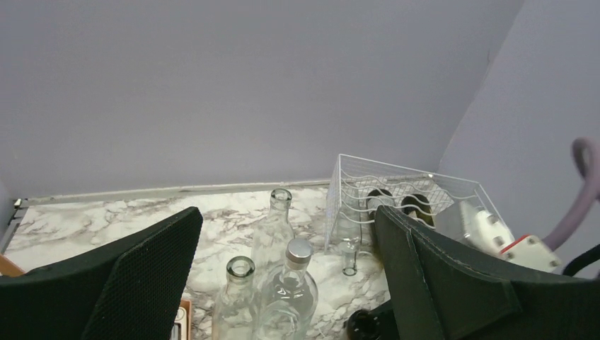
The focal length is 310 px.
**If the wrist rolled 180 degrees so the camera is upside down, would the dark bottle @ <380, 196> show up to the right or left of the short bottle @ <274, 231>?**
Left

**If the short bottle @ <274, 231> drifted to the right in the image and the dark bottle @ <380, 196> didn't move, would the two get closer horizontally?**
Yes

